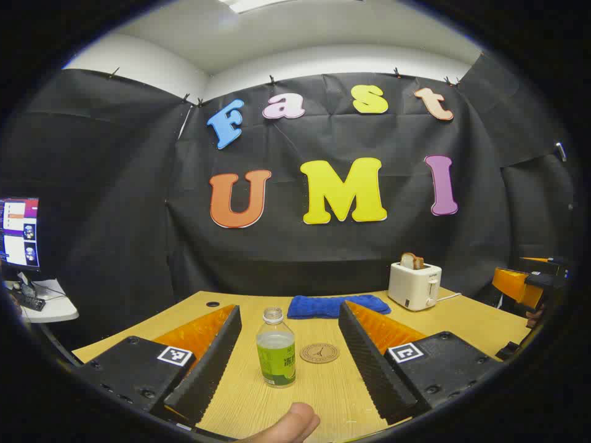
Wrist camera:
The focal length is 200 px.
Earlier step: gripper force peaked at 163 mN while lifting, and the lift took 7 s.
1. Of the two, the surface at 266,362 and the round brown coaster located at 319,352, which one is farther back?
The round brown coaster located at 319,352.
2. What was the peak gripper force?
163 mN
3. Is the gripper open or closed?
Open
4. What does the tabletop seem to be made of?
Light-colored wood
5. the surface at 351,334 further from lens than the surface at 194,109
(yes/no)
No.
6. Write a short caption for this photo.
A gripper reaches over a wooden table set up in front of a black backdrop with colorful letters.
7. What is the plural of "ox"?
Oxen
